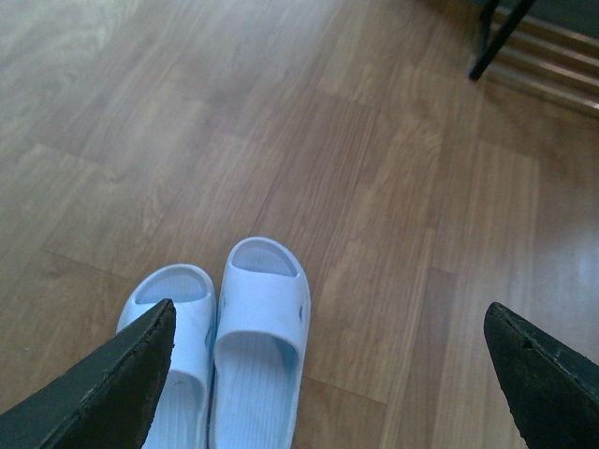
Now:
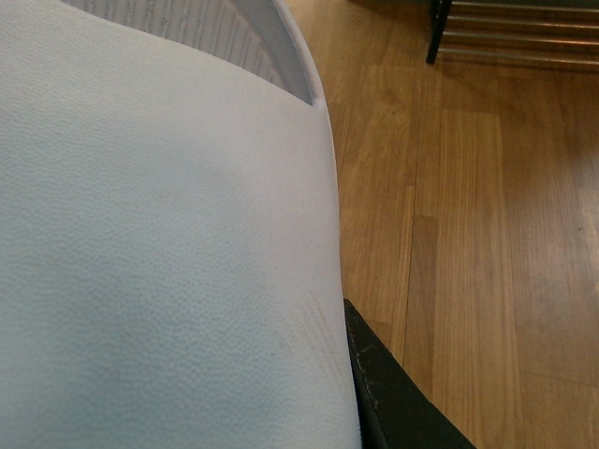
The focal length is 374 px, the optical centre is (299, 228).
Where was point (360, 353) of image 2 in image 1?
on the gripper
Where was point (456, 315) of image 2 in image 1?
[461, 405]
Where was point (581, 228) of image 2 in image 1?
out of view
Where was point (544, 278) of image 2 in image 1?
hidden
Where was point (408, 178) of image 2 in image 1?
[430, 218]
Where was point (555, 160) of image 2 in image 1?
[591, 229]
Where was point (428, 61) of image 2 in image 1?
[471, 77]
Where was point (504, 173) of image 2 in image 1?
[535, 234]
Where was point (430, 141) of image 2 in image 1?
[461, 177]
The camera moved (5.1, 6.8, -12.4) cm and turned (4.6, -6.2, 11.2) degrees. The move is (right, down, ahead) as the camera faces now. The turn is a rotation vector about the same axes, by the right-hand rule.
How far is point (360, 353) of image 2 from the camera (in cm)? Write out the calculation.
In image 1: it moves with the camera, so can't triangulate
Depth by eye ≈ 7.2 cm
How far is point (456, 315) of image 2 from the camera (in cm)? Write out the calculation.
In image 1: (461, 405)
Lens distortion: small
Corrected for the turn = (461, 405) rotated by (-4.6, 6.2, -11.2) degrees = (558, 412)
Disparity in x = 558 - 456 = 102 px
Pixels from centre = 558 - 299 = 259 px
Depth = (focal length · move right - pixels from centre · move ahead) / disparity = (374 · 5.1 - 259 · (-12.4)) / 102 = (1907.4 - (-3211.6)) / 102 = 5119 / 102 = 50.2 cm
